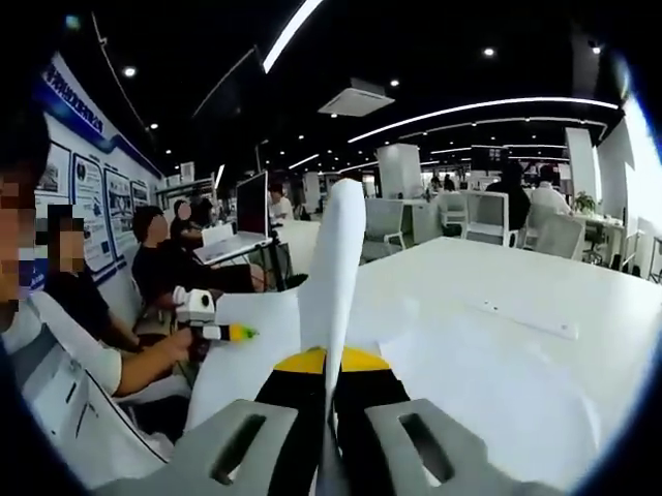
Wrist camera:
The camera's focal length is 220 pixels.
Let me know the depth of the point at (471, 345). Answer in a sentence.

The distance between the lens and the point at (471, 345) is 0.31 m.

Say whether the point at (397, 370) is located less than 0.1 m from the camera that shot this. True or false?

False

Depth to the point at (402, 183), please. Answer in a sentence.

The range from the camera to the point at (402, 183) is 6.16 m.

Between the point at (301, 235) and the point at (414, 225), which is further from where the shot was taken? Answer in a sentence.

Of the point at (414, 225) and the point at (301, 235), the more distant from the viewpoint is the point at (414, 225).

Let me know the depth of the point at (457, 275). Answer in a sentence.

The estimated depth of the point at (457, 275) from the camera is 0.60 m.

